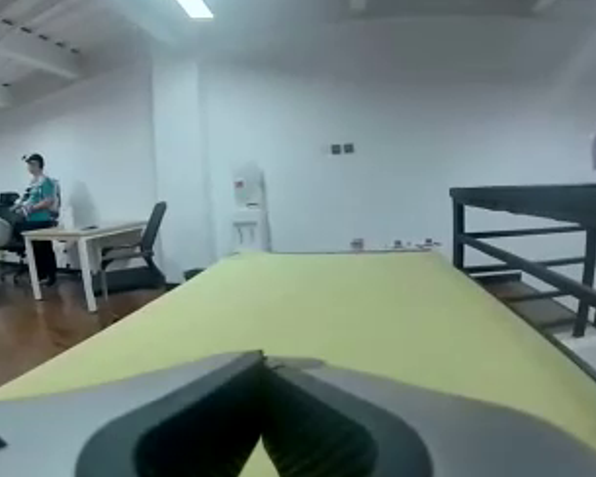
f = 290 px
Please determine whether point (65, 286) is closer to the camera than point (440, 61).
No.
quick q: point (311, 200) under 4 m from the cam?
Yes.
Distance from camera to point (110, 30): does it exceed 1 m?
Yes.
Is the separation between point (176, 270) and the camera under 1 m?
No.
Guess how far point (284, 67) is from the lens.
2.51 m.
How far into the scene is point (77, 90), counting from the camera?
2.83 m.
Report the point-to-point distance between point (284, 67) and point (311, 200).
1.30 m.
